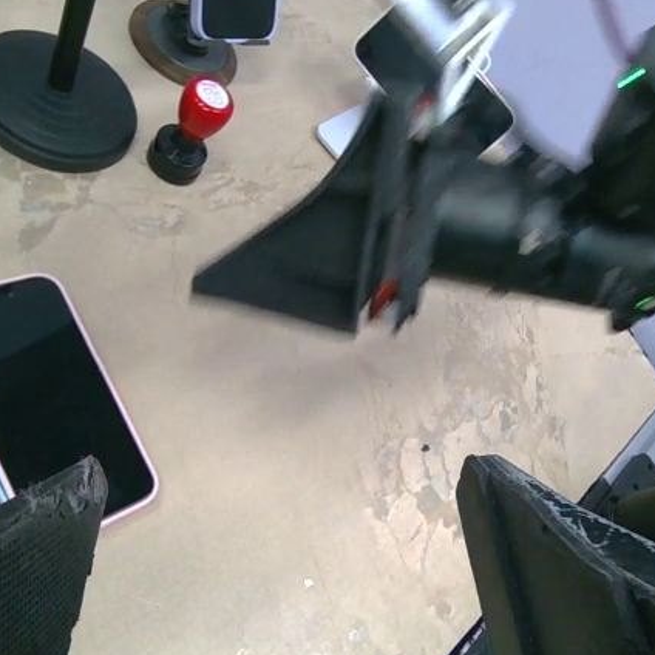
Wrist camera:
In screen terms, is the phone stand at pixel <48, 98> up or down from the pink-cased phone?
up
Is the claw currently positioned right of the pink-cased phone? True or false?
true
left or right: which way must the phone stand at pixel <48, 98> shift to be centred horizontally in the frame?
right
